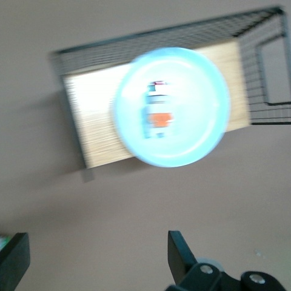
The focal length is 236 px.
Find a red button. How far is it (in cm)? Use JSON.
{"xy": [156, 117], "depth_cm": 36.8}
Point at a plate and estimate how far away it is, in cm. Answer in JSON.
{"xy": [199, 103], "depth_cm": 38.1}
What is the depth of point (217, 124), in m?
0.39
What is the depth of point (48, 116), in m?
0.51
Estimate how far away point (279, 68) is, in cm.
57.0
